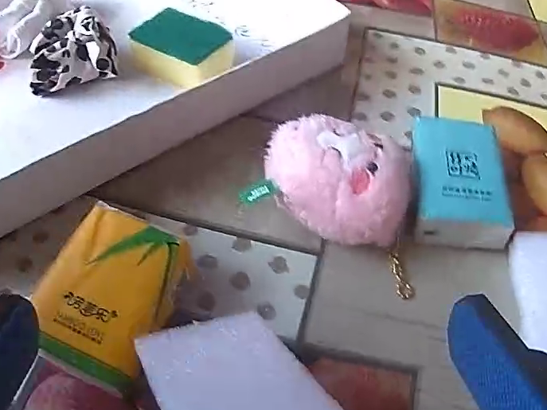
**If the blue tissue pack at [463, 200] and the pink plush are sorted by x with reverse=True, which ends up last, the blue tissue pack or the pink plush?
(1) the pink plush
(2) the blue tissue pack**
(1)

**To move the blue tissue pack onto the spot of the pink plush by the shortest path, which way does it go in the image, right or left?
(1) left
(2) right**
(1)

